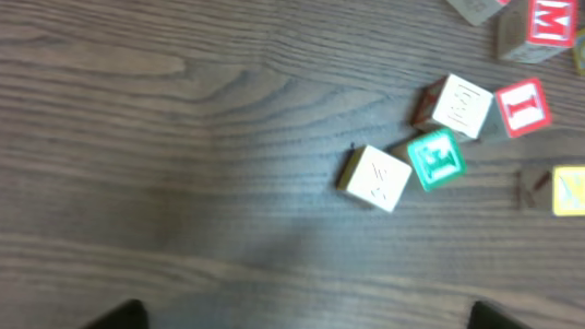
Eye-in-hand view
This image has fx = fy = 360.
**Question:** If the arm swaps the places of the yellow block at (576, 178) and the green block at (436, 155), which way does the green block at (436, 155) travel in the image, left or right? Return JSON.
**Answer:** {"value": "right"}

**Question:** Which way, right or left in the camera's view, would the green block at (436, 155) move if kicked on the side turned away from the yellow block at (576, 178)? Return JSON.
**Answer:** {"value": "right"}

